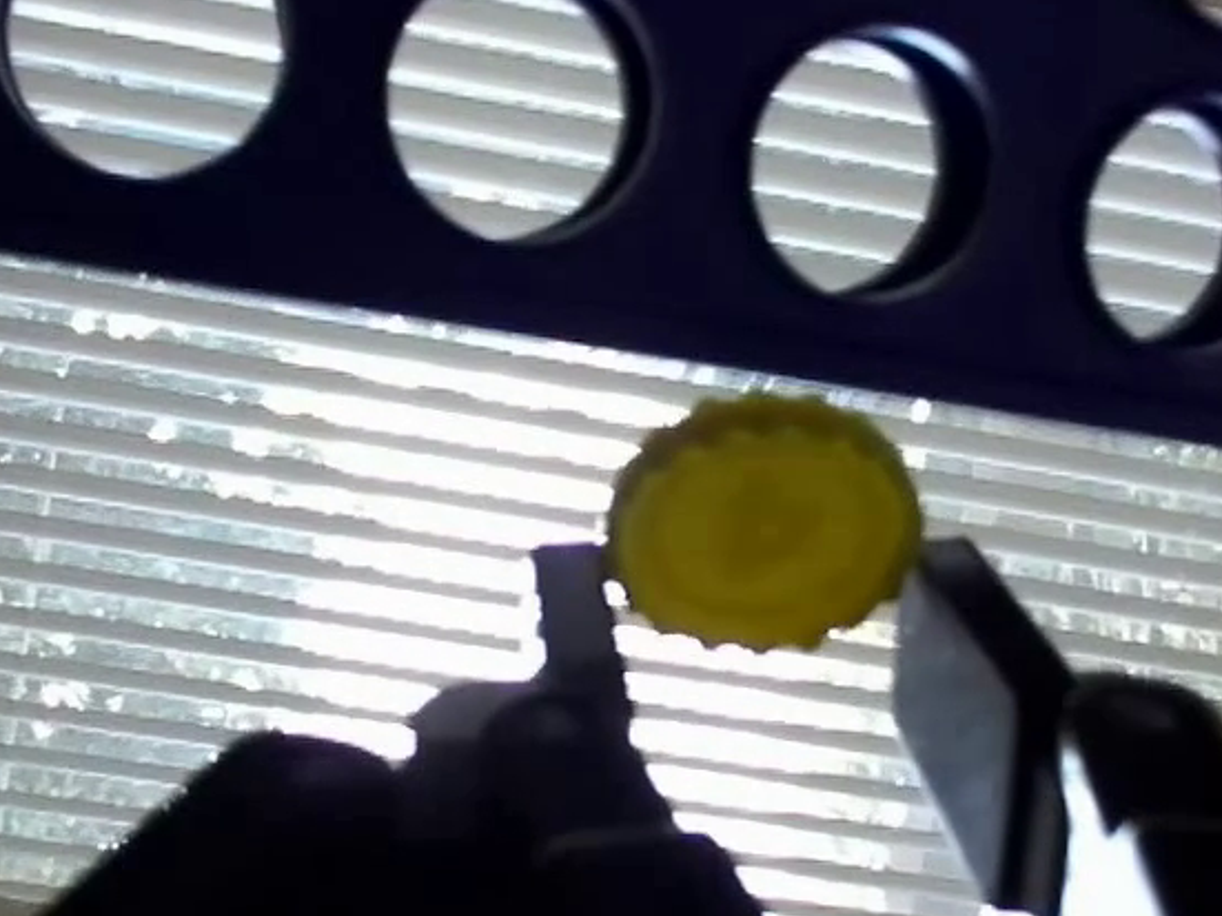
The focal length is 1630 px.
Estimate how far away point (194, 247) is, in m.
0.15
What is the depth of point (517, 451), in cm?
76.5
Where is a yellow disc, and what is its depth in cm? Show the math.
Pixel: (770, 511)
Endpoints: (613, 506), (920, 537)
Apparent span = sqrt((920 - 613)**2 + (537 - 506)**2) = 309 px
Real span ~ 3.1 cm
Distance = focal length * real span / apparent span = 1630 * 3.1 / 309 = 16.4 cm
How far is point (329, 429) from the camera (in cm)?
75.5
